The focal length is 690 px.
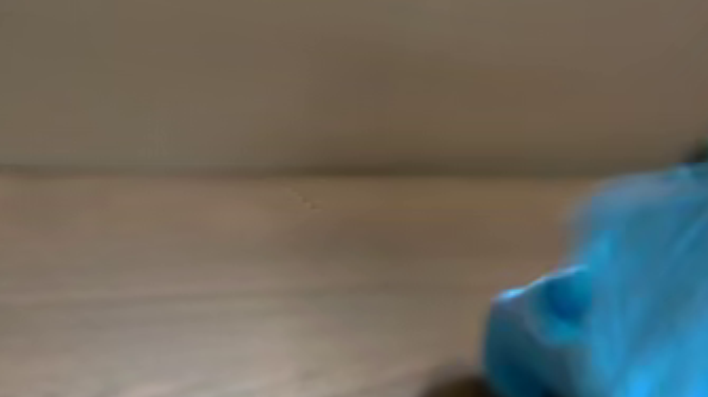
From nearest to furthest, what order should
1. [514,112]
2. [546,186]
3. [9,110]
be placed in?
1. [9,110]
2. [514,112]
3. [546,186]

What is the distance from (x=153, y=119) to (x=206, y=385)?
26.6cm

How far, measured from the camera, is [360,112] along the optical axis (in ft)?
2.481

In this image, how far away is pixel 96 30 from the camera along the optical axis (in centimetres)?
56.5

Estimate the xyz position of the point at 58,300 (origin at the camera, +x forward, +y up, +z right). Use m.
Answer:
(0.587, -0.092, -0.266)

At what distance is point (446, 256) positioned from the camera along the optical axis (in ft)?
2.633

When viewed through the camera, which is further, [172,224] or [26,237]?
[172,224]

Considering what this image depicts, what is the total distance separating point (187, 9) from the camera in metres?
0.576

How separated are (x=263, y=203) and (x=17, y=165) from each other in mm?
263

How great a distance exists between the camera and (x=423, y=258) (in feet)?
2.582

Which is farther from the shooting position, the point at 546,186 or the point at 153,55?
the point at 546,186

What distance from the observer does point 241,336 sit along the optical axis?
0.631 metres

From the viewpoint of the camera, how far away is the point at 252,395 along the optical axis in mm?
593

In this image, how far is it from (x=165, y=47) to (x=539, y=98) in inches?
17.69

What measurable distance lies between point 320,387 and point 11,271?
30.1cm

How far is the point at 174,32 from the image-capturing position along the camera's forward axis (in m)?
0.590

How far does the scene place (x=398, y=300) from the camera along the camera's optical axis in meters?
0.731

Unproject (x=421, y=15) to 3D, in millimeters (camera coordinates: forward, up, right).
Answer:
(668, 173, 62)

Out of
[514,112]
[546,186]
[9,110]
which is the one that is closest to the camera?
[9,110]

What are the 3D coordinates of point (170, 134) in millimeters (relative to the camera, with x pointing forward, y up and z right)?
(692, 67, -190)

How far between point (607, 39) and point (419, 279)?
332 mm

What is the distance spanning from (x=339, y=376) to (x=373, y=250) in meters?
0.173

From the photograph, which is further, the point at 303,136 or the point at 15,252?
the point at 303,136
